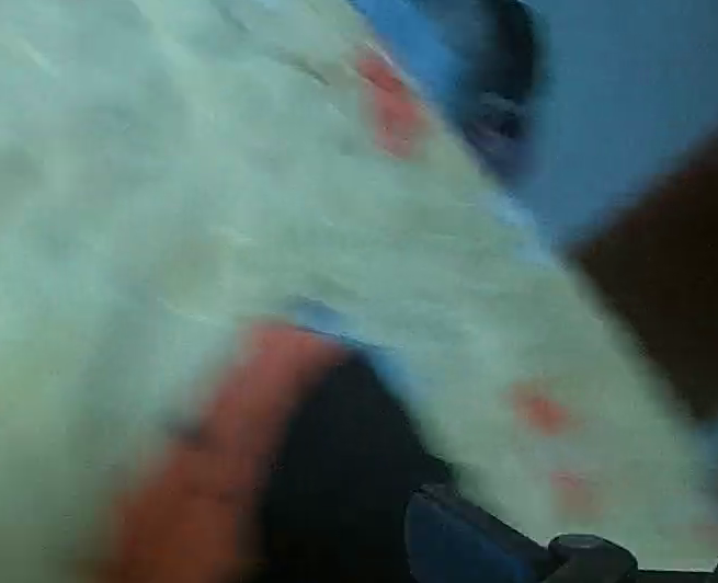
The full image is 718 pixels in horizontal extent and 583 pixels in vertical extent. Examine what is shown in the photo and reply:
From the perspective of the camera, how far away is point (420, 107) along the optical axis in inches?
29.82

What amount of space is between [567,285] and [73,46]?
0.61 metres

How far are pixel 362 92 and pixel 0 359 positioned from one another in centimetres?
47.6

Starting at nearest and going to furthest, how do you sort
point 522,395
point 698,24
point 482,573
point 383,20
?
point 482,573 → point 522,395 → point 383,20 → point 698,24

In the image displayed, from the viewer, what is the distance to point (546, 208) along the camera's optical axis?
8.779 ft

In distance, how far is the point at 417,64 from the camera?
1.06m

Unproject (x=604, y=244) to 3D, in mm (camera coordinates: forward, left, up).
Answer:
(2676, -840, 153)

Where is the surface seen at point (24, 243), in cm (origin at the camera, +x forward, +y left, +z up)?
(22.9, 9.9, 1.5)

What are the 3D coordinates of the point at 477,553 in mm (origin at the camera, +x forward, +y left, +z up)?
(115, -19, -38)

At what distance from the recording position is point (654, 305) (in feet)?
8.91

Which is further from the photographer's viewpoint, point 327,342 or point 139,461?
point 327,342

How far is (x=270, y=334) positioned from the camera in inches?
12.45

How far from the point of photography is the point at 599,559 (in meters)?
0.10

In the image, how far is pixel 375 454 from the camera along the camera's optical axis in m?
0.27

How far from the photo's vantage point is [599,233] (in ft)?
8.76

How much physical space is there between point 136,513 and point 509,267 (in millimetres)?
506

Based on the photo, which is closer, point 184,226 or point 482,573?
point 482,573

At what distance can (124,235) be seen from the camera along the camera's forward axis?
0.898 feet

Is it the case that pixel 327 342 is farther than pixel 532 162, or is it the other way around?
pixel 532 162

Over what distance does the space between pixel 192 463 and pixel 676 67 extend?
101.53 inches

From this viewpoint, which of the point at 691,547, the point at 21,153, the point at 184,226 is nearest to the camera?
the point at 21,153

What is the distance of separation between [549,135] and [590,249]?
403 millimetres
